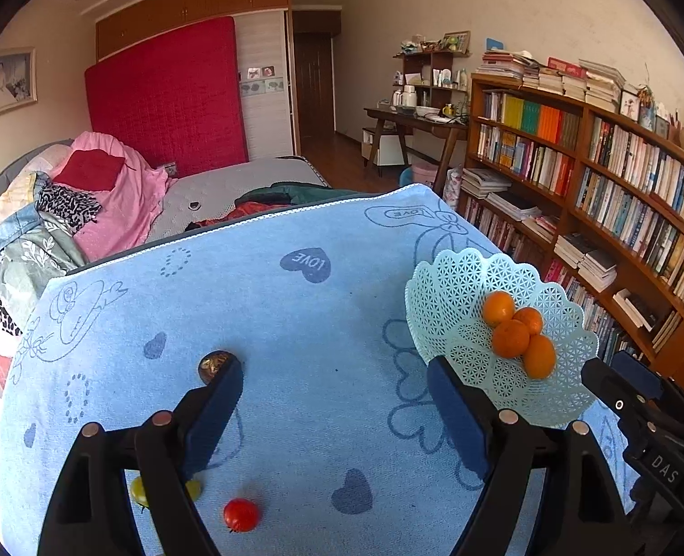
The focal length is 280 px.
The estimated depth of the blue-towelled bench near [292, 304] from the camera is 31.0 cm.
Out of point [244, 434] and the red tomato near [241, 515], the one further from the camera is point [244, 434].
The difference in camera distance, point [299, 61] minus point [194, 417], is 392.2 cm.
Taking point [477, 486] as the reference, point [530, 90] is farther away by 77.5 cm.
